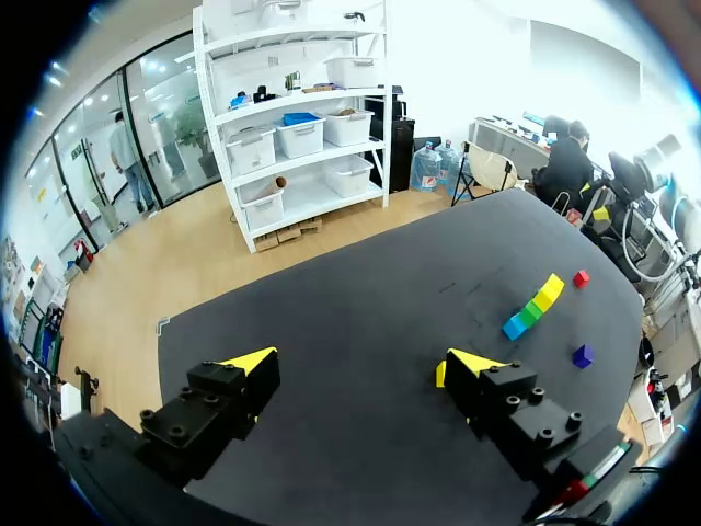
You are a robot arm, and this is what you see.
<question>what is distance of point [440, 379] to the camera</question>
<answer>25.9 cm</answer>
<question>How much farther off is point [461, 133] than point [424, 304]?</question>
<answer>180.3 cm</answer>
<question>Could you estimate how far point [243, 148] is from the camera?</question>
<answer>103.3 cm</answer>
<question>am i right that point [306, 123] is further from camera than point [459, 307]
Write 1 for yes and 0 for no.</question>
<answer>1</answer>
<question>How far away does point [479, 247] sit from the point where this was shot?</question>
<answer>46.2 cm</answer>
